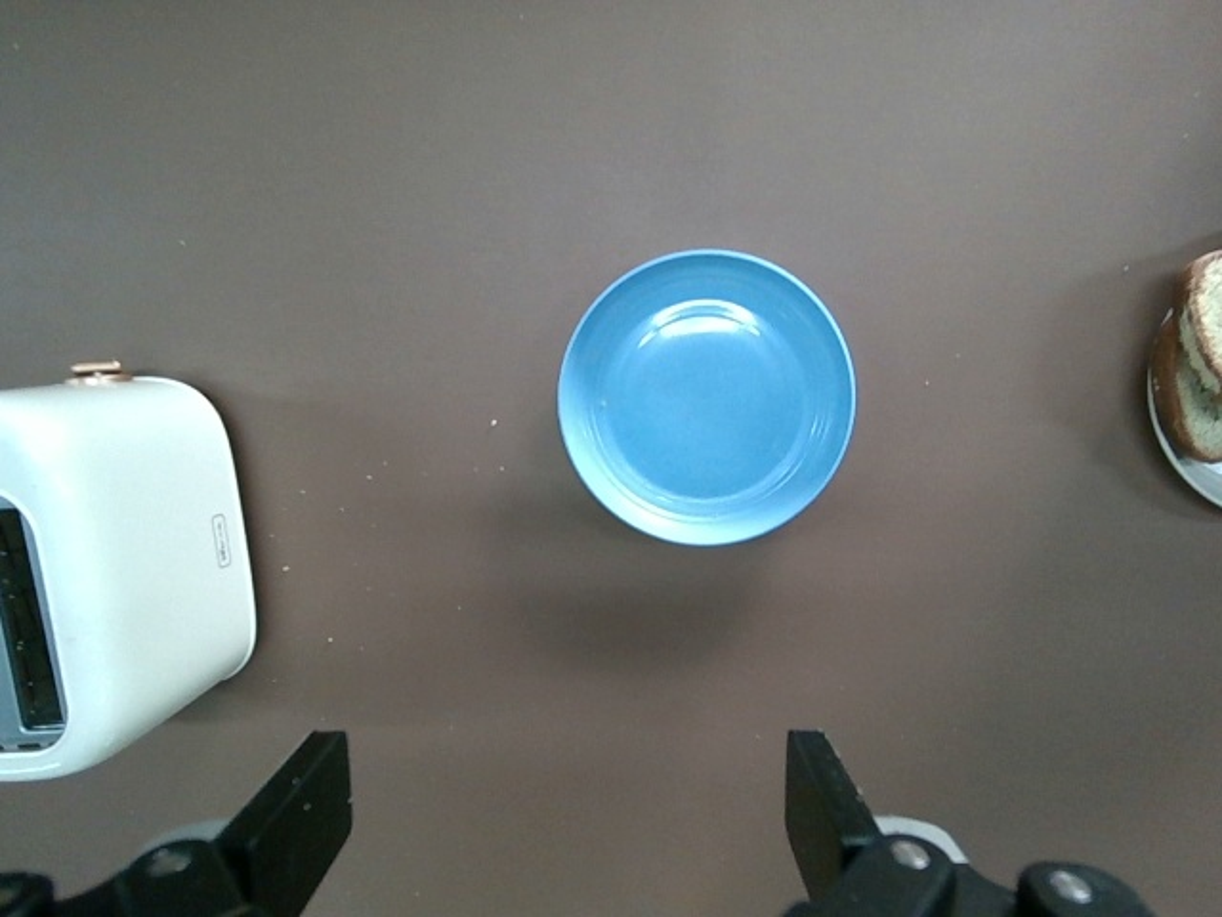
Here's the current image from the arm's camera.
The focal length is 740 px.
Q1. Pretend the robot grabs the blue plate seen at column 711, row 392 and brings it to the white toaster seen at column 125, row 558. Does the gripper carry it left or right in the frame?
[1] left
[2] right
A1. [1] left

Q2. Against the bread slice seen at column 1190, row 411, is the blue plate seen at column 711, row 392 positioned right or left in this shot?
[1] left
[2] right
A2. [1] left

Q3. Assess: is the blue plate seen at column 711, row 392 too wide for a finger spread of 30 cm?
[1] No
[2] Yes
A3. [1] No

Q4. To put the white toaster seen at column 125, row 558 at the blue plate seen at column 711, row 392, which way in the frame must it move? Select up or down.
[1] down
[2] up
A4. [2] up

